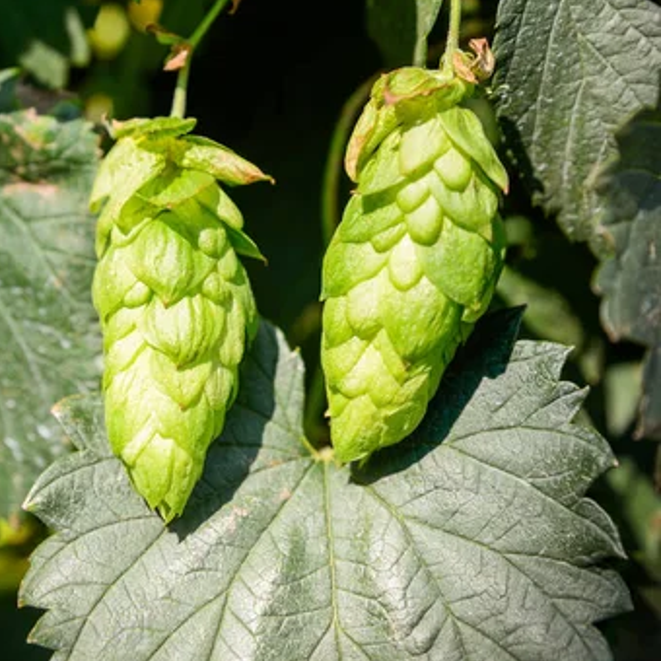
Need to know how long the hop cone near <409, 255> is before moving on.
4.9cm.

Find the true width of the hop cone near <409, 255>.
2.0cm.

What's the as-the-crow-flies distance from the hop cone near <409, 255> to the green leaf near <339, 591>?
4.8cm.

